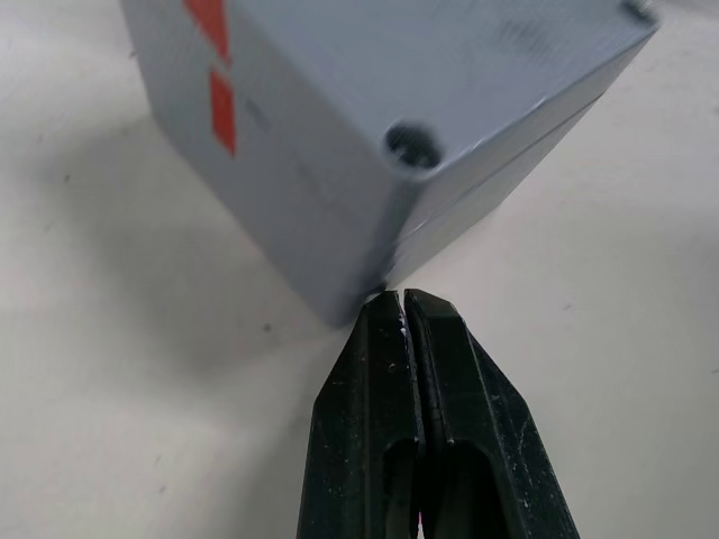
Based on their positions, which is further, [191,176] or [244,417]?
[191,176]

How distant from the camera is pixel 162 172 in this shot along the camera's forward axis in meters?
0.111

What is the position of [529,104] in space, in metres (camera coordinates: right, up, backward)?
(0.026, 0.026, -0.068)

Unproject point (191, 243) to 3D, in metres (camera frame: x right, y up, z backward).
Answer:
(-0.040, 0.007, -0.105)

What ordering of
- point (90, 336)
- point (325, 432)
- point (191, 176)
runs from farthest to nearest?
1. point (191, 176)
2. point (90, 336)
3. point (325, 432)

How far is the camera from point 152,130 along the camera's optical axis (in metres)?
0.116

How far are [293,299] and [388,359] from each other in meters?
0.042

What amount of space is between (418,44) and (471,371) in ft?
0.167

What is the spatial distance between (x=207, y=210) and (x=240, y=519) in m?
0.070

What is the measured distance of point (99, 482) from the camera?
0.082 meters

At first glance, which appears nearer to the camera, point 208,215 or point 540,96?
point 540,96

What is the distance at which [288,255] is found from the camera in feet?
0.325

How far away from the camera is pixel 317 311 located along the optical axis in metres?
0.104

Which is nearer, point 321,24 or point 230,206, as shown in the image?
point 321,24

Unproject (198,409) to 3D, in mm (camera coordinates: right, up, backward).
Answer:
(-33, -29, -90)

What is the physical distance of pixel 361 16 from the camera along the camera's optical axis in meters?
0.067

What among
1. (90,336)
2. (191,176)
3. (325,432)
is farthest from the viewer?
(191,176)

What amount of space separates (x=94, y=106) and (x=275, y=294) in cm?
7.0

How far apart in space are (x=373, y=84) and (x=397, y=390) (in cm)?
4.4

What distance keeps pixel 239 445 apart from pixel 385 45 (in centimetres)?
7.9

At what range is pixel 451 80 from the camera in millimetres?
66

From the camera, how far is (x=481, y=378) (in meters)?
0.066

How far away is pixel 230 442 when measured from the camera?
8.9 cm
